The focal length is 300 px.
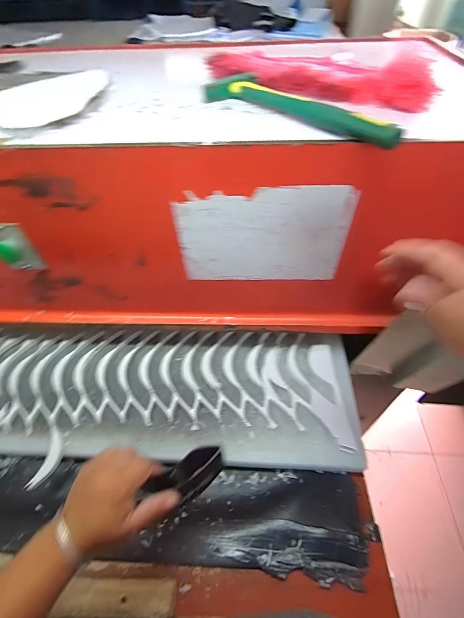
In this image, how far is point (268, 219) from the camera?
443 mm

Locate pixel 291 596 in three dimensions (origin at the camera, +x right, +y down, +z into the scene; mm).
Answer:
(80, 390, 413)

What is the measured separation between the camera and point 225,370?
620mm

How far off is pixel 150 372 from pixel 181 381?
0.070 meters

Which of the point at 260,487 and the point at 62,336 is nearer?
the point at 260,487

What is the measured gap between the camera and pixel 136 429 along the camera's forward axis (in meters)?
0.554

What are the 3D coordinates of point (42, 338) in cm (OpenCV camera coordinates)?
(-42.6, 6.7, 68.5)

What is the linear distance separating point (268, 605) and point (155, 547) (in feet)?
0.572

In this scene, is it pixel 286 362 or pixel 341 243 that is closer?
pixel 341 243

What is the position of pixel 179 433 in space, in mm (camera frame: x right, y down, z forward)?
(-95, 226, 553)

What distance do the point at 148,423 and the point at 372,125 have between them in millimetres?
559

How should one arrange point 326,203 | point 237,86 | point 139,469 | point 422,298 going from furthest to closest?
point 237,86 > point 326,203 > point 139,469 > point 422,298

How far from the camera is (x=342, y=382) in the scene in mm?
591

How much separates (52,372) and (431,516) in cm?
162.6

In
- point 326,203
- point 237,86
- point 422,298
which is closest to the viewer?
point 422,298

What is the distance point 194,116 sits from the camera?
44.4cm

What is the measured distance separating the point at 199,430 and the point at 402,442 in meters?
1.445

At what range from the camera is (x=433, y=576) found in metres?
1.158

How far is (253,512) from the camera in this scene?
48.9cm

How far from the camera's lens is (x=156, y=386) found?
0.602 m

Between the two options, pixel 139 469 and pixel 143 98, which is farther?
pixel 143 98

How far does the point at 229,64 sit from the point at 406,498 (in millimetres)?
1754

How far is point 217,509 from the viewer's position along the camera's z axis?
494 mm
